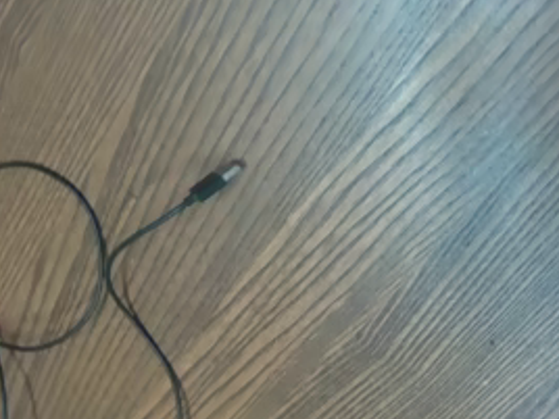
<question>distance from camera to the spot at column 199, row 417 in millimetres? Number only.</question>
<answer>455</answer>
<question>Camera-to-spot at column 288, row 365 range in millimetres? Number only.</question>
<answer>420</answer>
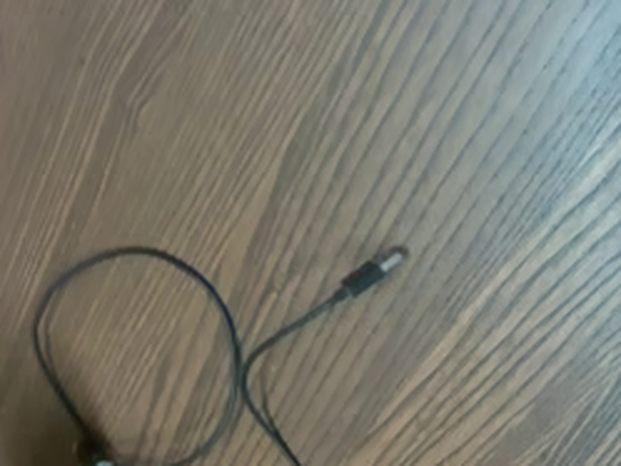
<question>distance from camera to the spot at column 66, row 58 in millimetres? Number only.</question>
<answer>476</answer>
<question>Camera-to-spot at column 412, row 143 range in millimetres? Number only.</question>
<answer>381</answer>
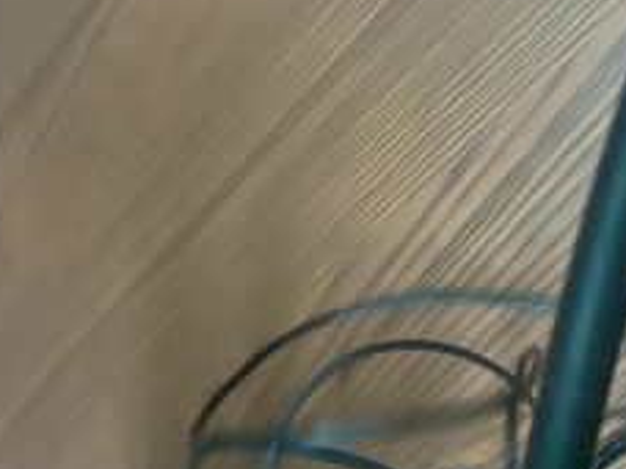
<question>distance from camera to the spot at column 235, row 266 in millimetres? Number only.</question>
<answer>569</answer>
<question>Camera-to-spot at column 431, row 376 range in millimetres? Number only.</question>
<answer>483</answer>
